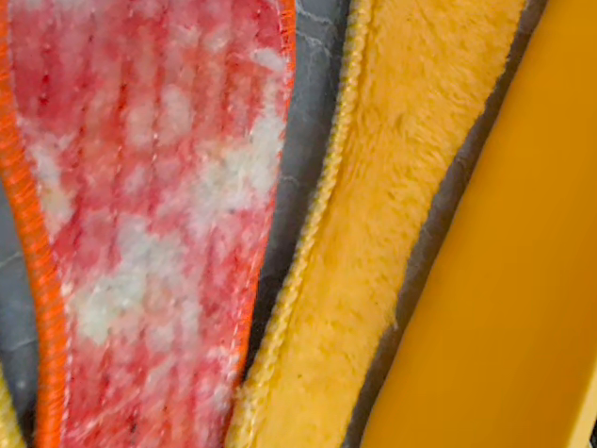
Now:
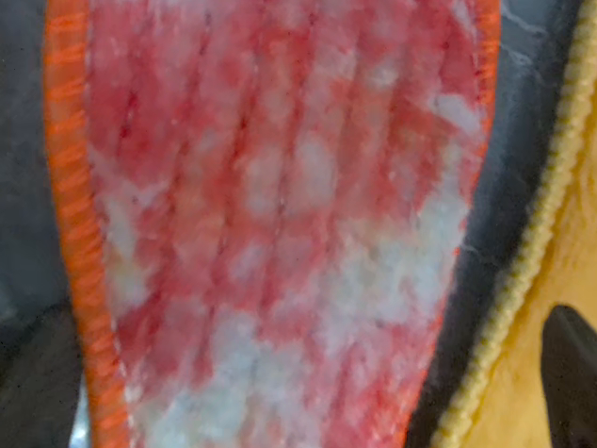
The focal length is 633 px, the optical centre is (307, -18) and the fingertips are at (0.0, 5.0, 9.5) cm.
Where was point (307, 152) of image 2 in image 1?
[170, 99]
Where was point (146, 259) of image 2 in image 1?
[68, 187]
